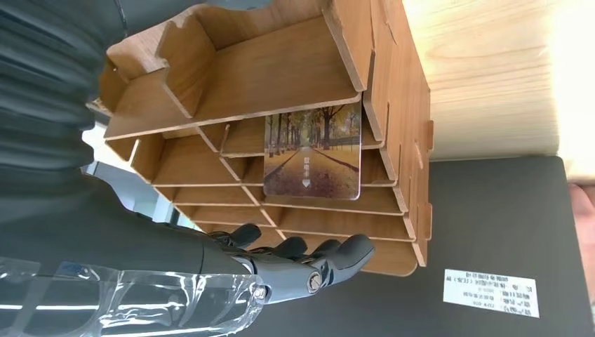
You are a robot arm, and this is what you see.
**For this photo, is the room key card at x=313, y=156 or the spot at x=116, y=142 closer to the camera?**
The room key card at x=313, y=156.

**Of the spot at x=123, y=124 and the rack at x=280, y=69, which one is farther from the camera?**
The spot at x=123, y=124.

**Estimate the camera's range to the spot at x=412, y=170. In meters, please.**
0.190 meters.

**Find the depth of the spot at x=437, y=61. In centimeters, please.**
22.1 centimeters.

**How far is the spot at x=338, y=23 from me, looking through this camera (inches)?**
4.2 inches.

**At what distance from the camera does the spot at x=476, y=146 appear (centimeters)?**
31.3 centimeters.

